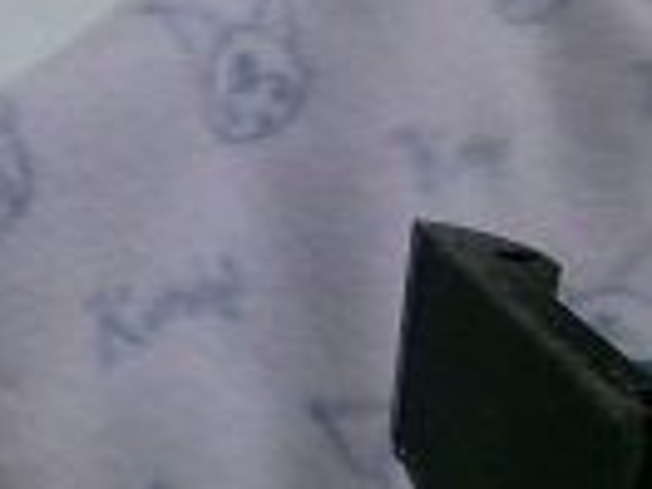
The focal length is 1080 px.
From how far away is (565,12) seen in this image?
0.655 ft

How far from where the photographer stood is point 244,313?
0.150 metres

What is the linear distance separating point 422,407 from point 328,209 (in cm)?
7.3

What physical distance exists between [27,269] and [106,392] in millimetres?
18

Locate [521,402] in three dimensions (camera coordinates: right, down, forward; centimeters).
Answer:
(1.3, 1.2, 8.4)

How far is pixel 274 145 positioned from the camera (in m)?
0.165

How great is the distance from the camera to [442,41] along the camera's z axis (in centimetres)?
18.4

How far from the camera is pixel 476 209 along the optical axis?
181mm

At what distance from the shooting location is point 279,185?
163mm

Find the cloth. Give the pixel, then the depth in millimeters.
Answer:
[244,224], 157 millimeters

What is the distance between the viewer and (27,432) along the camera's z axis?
117mm

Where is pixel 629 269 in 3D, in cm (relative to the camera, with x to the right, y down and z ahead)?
(4.9, 0.4, 19.8)

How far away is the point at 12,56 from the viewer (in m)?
0.204
